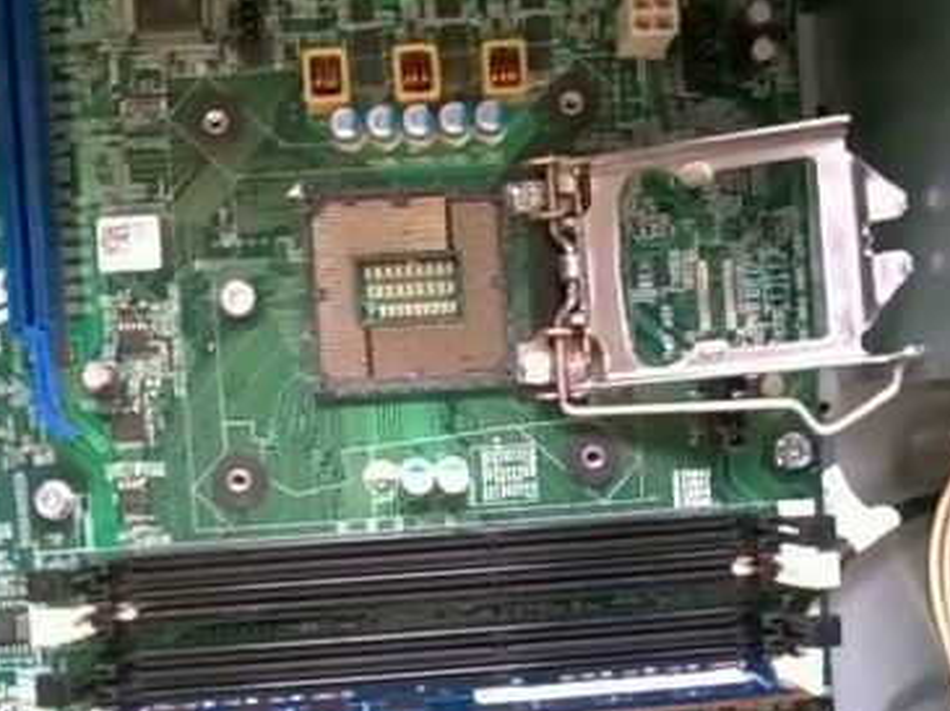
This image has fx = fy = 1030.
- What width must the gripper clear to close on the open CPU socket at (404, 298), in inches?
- It's about 1.5 in across.
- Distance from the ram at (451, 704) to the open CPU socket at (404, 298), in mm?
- The distance is about 83 mm.
